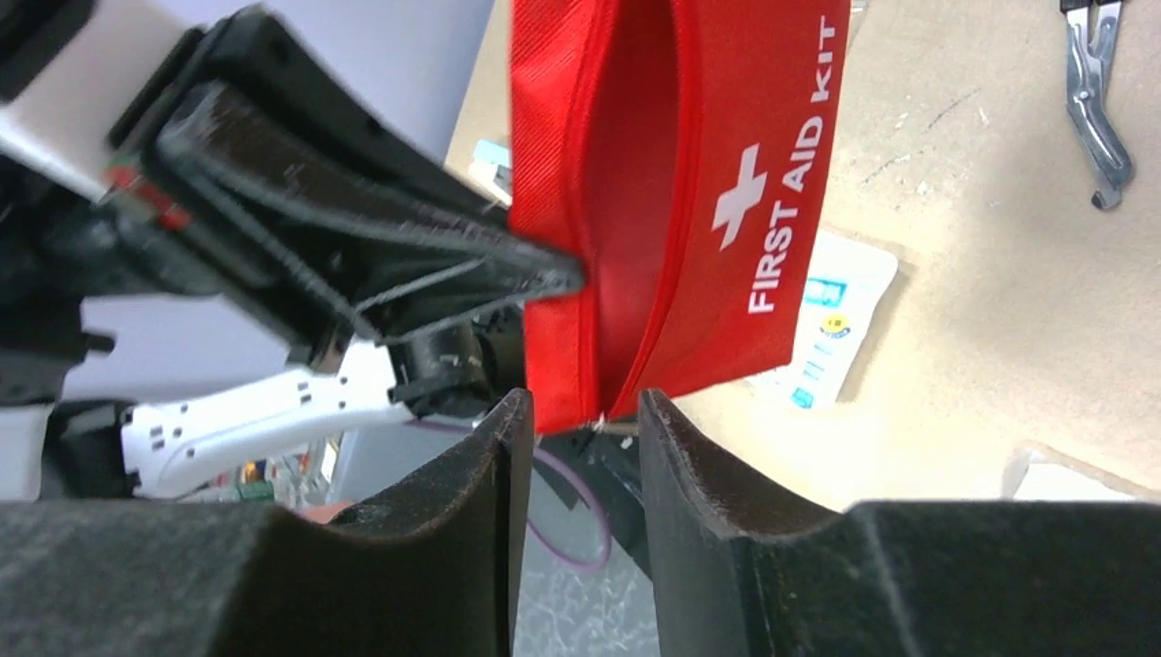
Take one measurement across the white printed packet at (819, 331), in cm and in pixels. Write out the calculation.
Actual span ~ 10.6 cm
Edges: (787, 398), (863, 243)
Apparent span = sqrt((863 - 787)**2 + (398 - 243)**2) = 173 px
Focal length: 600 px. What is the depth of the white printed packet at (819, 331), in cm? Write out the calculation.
Distance = focal length * actual span / apparent span = 600 * 10.6 / 173 = 36.8 cm
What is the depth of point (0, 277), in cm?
20.0
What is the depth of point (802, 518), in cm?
7.1
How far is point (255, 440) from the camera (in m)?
0.432
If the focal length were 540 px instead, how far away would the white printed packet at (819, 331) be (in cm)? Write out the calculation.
Distance = focal length * actual span / apparent span = 540 * 10.6 / 173 = 33.1 cm
